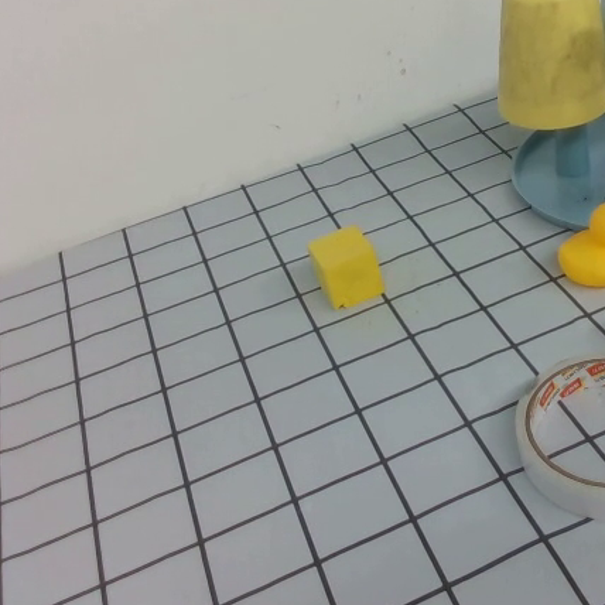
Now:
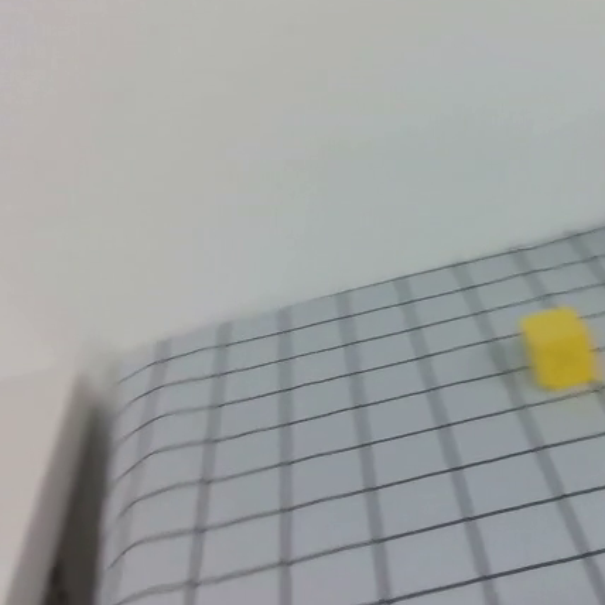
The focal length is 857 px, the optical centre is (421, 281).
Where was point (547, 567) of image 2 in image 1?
[350, 479]
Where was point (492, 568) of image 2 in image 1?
[299, 489]
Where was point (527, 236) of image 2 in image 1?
[310, 152]
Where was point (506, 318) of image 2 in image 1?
[296, 241]
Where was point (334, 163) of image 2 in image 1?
[93, 96]
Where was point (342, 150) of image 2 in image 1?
[100, 82]
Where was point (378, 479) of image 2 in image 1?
[182, 421]
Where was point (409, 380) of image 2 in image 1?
[205, 316]
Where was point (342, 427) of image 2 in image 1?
[143, 373]
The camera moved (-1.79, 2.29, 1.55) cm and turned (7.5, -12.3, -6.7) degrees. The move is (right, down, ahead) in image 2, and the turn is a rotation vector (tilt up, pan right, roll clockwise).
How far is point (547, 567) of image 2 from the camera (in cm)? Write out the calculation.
Match in image 1: (350, 479)
Lens distortion: small
Corrected for the turn = (350, 479) rotated by (-7.5, 12.3, 6.7) degrees = (505, 603)
Parallax in x = 505 − 547 = -42 px
Pixels from centre = 505 − 421 = 84 px
Depth = (focal length × move right − pixels from centre × move ahead) / parallax = (857 × (-1.79) − 84 × 1.55) / (-42) = (-1534.03 − 130.2) / (-42) = -1664.23 / (-42) = 39.6 cm
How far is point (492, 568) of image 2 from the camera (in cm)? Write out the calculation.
Match in image 1: (299, 489)
Lens distortion: small
Corrected for the turn = (299, 489) rotated by (-7.5, 12.3, 6.7) degrees = (452, 604)
Parallax in x = 452 − 492 = -40 px
Pixels from centre = 452 − 421 = 31 px
Depth = (focal length × move right − pixels from centre × move ahead) / parallax = (857 × (-1.79) − 31 × 1.55) / (-40) = (-1534.03 − 48.05) / (-40) = -1582.08 / (-40) = 39.6 cm
